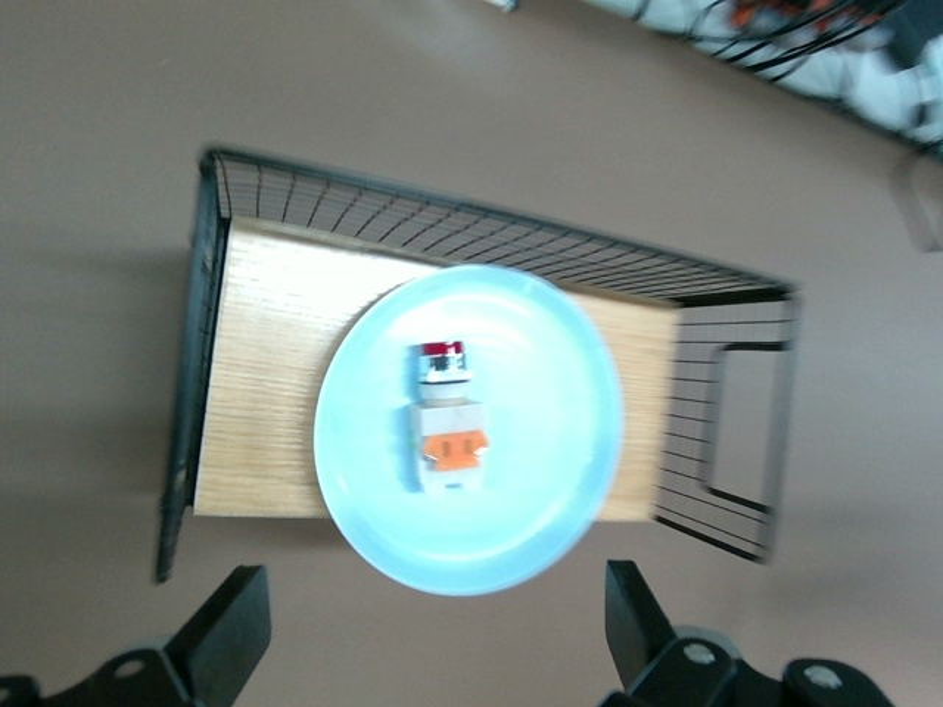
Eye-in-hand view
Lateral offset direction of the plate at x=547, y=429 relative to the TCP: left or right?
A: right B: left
A: right
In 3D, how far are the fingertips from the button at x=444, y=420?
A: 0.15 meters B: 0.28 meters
A: 0.15 meters
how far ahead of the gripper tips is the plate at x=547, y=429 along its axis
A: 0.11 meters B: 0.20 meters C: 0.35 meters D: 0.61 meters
B: 0.20 meters
